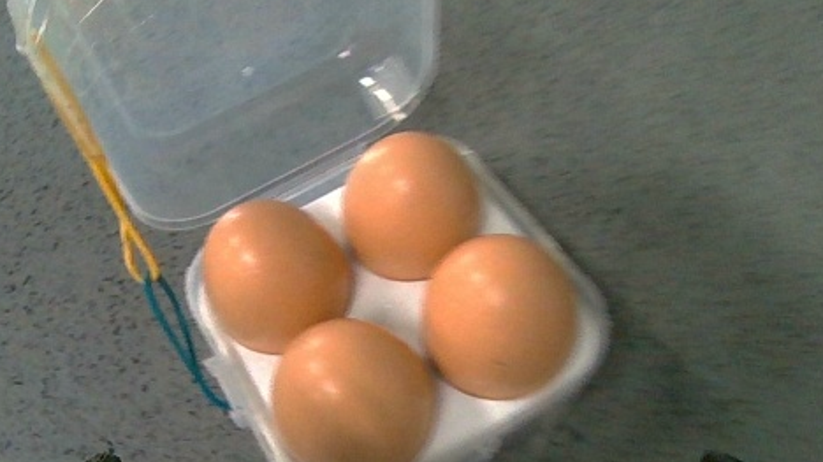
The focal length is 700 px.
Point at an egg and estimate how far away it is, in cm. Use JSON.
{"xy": [350, 387], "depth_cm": 16.7}
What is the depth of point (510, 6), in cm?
30.9
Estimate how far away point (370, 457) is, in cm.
17.0
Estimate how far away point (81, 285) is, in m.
0.265
